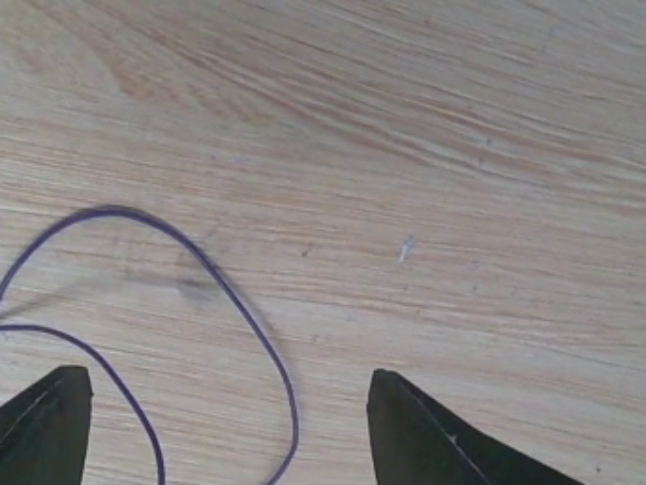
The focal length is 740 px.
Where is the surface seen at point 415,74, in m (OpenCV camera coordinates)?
(0.030, -0.055, 0.250)

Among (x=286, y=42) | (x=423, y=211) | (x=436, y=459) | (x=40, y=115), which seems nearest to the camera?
(x=436, y=459)

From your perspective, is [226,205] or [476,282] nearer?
[226,205]

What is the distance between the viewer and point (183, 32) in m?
0.223

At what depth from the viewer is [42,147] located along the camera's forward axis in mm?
215

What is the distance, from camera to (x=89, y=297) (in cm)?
22.7

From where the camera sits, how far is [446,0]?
0.816ft

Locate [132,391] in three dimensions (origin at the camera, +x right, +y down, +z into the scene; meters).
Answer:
(-0.063, 0.049, 0.238)

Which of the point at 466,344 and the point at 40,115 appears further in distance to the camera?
the point at 466,344

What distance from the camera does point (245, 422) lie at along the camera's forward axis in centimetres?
25.3

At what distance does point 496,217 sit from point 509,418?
0.080m

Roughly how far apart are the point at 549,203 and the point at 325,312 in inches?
3.60

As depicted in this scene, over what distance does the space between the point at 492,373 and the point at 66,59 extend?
186mm

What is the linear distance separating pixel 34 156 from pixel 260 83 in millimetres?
72

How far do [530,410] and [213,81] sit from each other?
174 millimetres

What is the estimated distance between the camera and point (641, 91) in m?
0.280

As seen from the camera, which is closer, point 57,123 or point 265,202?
point 57,123

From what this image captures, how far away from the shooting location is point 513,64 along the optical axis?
26.1 centimetres

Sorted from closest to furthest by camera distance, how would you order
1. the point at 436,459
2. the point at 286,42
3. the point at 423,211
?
the point at 436,459 → the point at 286,42 → the point at 423,211

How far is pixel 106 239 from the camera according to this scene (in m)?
0.226

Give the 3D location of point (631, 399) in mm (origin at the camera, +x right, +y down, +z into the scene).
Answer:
(125, 64, 308)

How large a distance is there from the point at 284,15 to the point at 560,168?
114 mm

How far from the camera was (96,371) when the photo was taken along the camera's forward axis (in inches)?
9.14
